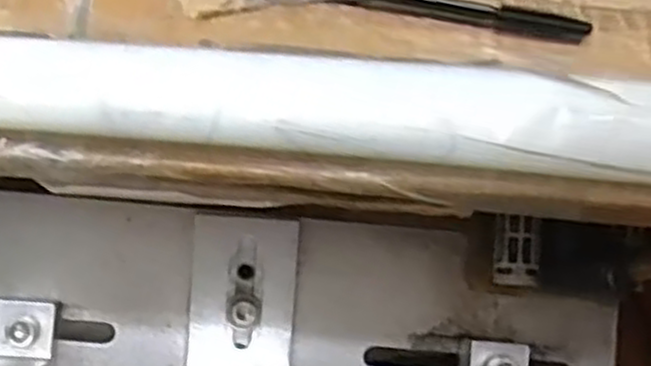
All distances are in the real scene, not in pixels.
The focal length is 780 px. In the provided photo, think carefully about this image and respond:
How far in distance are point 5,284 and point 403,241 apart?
0.15 m

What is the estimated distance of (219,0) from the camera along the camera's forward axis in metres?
0.23

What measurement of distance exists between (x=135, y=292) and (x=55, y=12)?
107mm

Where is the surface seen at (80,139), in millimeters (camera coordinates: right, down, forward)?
(-65, -12, 201)

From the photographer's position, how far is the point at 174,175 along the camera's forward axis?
207mm

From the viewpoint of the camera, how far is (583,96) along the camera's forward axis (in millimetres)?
215

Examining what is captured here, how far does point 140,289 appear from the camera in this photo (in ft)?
0.91

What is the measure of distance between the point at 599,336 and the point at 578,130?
0.12 metres

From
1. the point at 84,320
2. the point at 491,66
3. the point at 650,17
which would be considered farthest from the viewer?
the point at 84,320

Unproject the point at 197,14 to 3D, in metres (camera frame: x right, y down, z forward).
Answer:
(-0.038, -0.049, 0.225)

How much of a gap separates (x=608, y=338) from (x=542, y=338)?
24mm

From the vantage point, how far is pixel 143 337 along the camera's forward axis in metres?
0.27

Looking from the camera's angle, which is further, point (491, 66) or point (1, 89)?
point (491, 66)

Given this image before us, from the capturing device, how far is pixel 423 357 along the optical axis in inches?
11.46

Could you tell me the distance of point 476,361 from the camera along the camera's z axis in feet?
0.93

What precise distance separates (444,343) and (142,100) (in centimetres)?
15.4

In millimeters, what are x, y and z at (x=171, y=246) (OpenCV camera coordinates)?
(-57, 23, 279)

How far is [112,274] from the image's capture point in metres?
0.28

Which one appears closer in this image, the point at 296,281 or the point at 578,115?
the point at 578,115

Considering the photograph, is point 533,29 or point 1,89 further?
point 533,29

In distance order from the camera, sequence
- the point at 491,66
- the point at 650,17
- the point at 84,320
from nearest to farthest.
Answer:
the point at 491,66, the point at 650,17, the point at 84,320

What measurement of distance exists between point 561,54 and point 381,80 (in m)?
0.06

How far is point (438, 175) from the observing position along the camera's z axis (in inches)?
8.45
